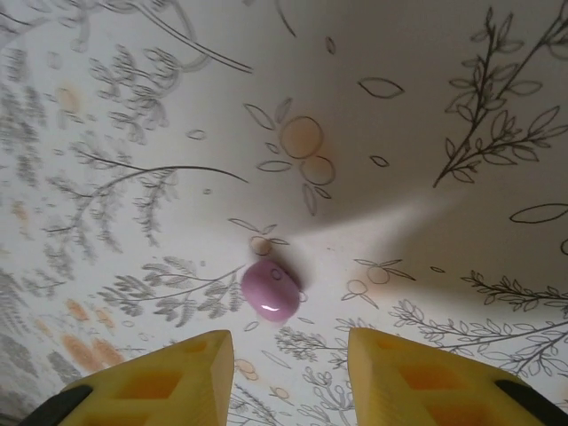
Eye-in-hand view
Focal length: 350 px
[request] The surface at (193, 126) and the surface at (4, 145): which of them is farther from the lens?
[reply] The surface at (4, 145)
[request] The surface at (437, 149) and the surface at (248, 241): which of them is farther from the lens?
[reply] The surface at (248, 241)
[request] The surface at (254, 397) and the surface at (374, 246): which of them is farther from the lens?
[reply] The surface at (254, 397)
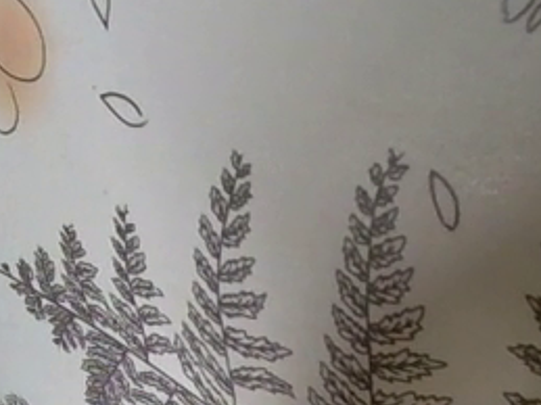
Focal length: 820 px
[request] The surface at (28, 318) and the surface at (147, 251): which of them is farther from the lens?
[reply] The surface at (28, 318)
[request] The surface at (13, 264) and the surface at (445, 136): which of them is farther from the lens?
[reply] The surface at (13, 264)
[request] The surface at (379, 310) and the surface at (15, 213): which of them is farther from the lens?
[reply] The surface at (15, 213)
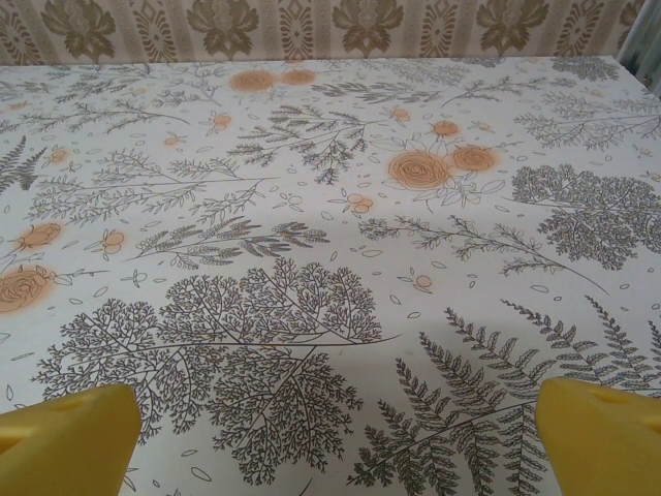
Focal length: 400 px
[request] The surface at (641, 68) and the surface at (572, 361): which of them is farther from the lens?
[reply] The surface at (641, 68)
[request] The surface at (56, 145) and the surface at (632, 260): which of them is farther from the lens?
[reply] The surface at (56, 145)
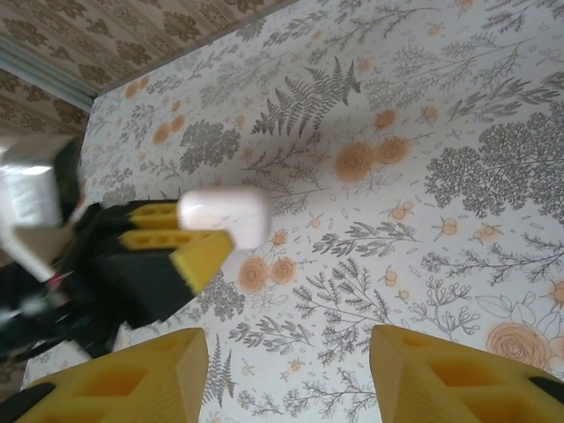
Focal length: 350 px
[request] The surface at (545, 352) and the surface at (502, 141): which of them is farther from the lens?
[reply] The surface at (502, 141)
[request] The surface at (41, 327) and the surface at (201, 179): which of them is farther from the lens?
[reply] The surface at (201, 179)
